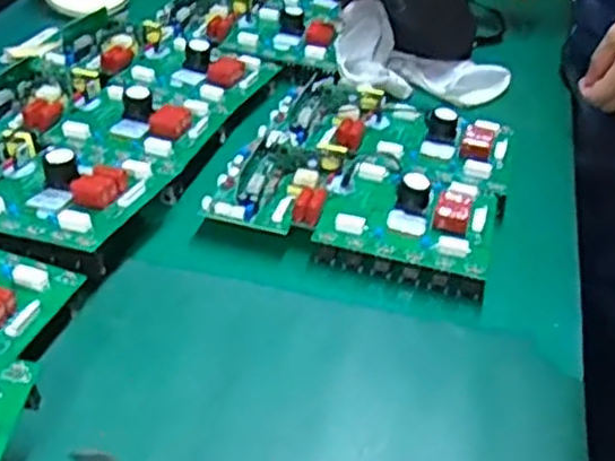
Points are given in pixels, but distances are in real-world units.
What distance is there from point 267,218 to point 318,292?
0.07 m

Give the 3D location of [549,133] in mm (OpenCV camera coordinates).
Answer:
(260, -104, 840)

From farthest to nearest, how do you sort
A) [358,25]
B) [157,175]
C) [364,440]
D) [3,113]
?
[358,25] → [3,113] → [157,175] → [364,440]

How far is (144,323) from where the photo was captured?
0.53m

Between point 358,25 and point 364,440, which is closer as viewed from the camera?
point 364,440

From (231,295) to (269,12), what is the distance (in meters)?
0.46

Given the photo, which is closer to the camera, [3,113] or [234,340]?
[234,340]

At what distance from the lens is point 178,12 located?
879 mm

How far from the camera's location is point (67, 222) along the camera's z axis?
552 millimetres

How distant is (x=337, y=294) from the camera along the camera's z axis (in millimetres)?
595

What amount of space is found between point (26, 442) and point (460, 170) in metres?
0.42

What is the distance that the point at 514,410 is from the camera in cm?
51.0

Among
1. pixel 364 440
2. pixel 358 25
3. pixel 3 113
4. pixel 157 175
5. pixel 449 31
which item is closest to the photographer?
pixel 364 440

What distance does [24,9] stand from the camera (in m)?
0.95

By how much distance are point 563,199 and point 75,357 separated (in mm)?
446

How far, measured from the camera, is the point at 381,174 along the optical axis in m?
0.66

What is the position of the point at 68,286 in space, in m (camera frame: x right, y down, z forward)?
(-0.162, 0.038, 0.520)

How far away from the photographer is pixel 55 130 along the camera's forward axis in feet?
2.21

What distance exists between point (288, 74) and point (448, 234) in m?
0.33

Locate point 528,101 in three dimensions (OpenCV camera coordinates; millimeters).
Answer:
(248, -146, 879)

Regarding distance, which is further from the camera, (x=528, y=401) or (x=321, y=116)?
(x=321, y=116)

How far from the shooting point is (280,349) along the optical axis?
1.739 ft

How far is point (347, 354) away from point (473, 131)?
29.0 centimetres
